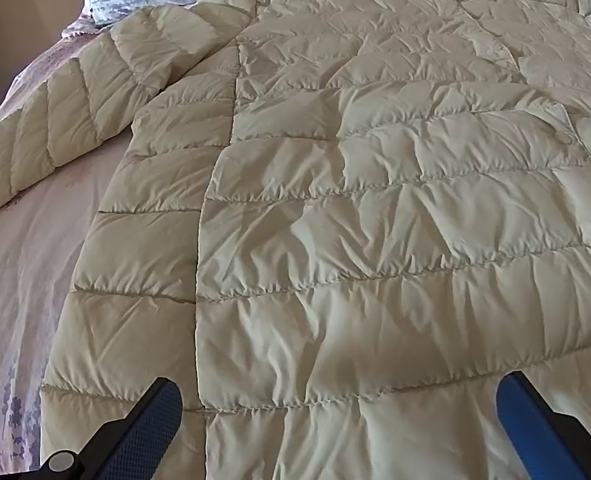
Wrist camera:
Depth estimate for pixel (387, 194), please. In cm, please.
16.8 cm
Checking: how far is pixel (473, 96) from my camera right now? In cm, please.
19.7 cm
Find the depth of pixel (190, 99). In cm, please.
23.6 cm
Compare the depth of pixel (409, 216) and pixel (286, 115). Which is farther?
Pixel (286, 115)
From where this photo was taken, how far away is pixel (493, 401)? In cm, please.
11.1 cm
